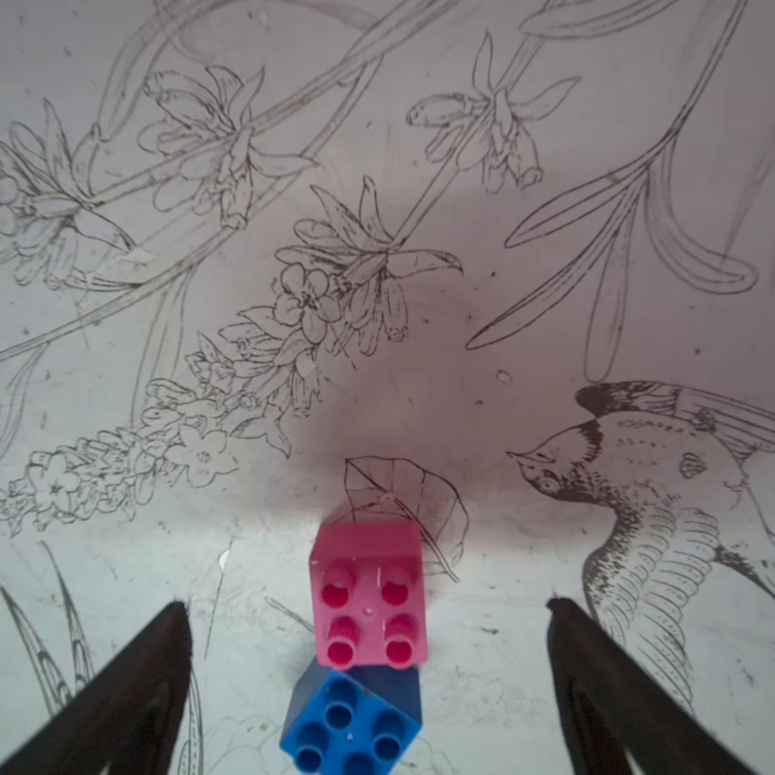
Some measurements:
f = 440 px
TCP centering move for the blue brick located at column 354, row 714: 0.004 metres to the left, then 0.049 metres down
range to the pink brick located at column 367, row 588 from gripper tips: 0.027 metres
the blue brick located at column 354, row 714 depth: 0.126 metres
